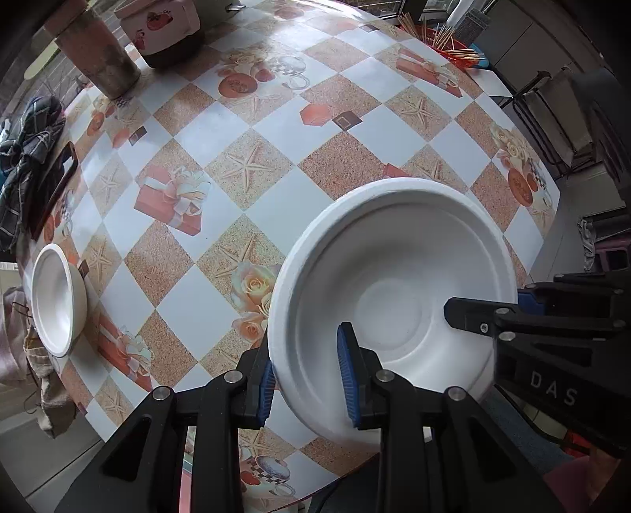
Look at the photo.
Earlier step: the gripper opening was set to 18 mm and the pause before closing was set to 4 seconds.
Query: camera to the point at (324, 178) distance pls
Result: 7.6 in.
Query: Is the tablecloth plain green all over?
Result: No, it has a white and brownish diamond pattern with pictures such as starfish and roses.
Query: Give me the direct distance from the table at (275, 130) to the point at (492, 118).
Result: 10.5 in.
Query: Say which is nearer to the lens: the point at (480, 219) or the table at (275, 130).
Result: The point at (480, 219).
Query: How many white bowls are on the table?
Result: There are two white bowls on the table.
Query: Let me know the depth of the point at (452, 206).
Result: 3.6 in.
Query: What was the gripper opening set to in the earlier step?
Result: 18 mm
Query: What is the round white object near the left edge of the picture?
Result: A small white bowl.
